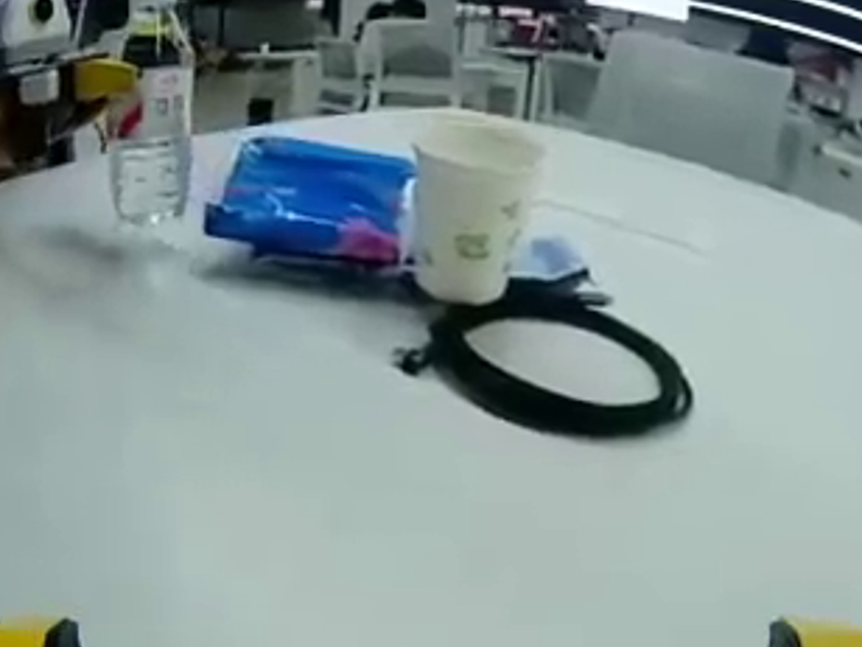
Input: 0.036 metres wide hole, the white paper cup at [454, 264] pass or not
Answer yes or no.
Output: no
